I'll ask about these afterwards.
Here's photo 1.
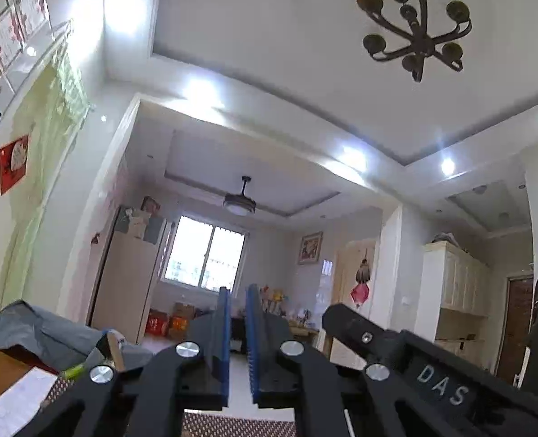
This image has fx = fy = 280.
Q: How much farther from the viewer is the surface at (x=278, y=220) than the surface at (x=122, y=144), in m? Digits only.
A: 3.1
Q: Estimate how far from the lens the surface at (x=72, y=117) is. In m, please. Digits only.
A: 1.6
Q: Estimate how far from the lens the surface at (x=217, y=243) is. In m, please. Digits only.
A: 5.1
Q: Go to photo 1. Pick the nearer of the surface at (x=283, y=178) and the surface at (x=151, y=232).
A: surface at (x=151, y=232)
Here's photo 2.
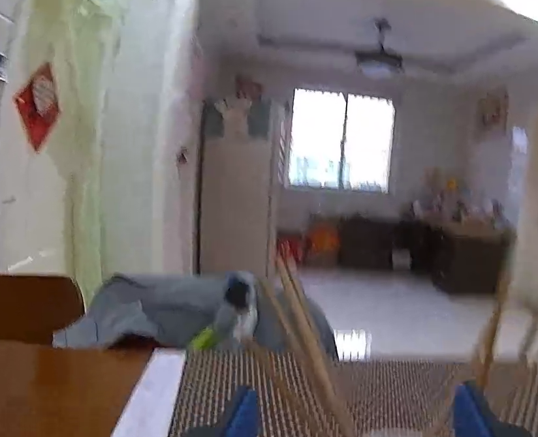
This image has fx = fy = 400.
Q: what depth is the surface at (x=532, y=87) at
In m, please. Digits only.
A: 3.4
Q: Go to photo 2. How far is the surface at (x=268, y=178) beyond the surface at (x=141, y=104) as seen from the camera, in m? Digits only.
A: 1.5
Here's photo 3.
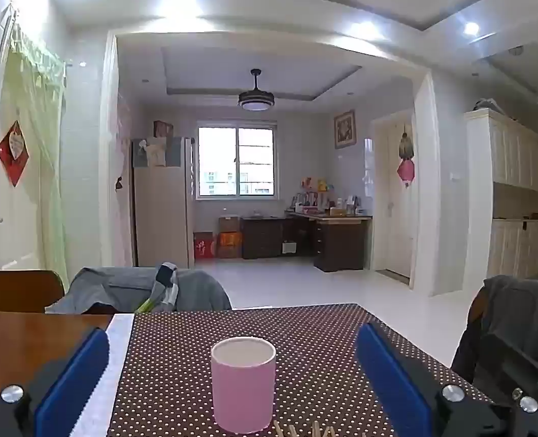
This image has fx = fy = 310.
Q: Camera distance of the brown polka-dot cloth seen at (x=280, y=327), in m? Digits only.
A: 0.7
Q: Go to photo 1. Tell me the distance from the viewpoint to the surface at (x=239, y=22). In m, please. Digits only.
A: 1.6
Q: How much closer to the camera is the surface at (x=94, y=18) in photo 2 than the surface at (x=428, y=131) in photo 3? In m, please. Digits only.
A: 1.2
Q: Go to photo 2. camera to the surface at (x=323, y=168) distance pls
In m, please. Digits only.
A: 5.0
